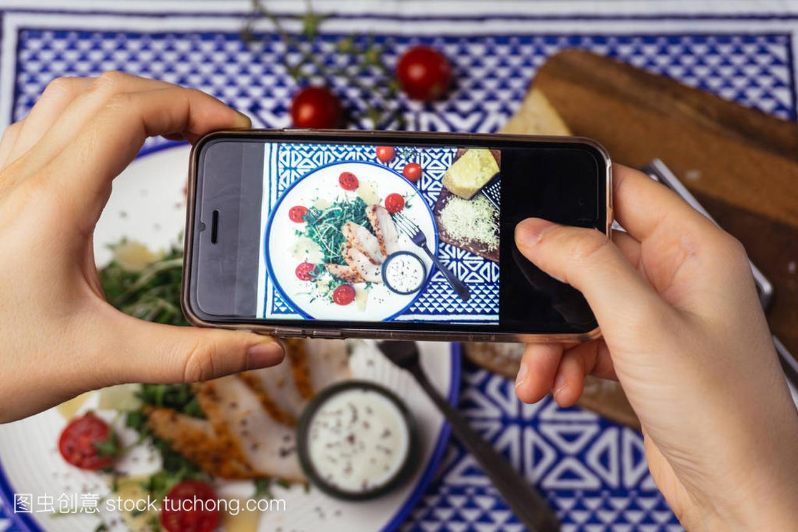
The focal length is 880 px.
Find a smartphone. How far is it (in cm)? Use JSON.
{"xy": [386, 235], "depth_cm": 33.5}
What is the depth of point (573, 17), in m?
0.489
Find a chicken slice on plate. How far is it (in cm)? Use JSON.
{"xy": [250, 427], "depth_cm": 42.9}
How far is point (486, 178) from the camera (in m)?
0.338
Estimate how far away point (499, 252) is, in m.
0.334
